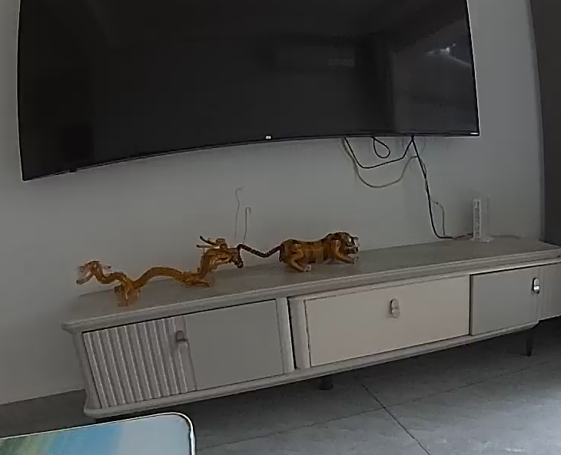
Which is the closer of the two, the spot at pixel [406, 430] or the spot at pixel [31, 183]?
spot at pixel [406, 430]
how far is it the spot at pixel [91, 43] to the spot at pixel [31, 183]
Use m. Number only.
0.47
Is the spot at pixel [170, 293] in excess of 0.6 m from the lens?
yes
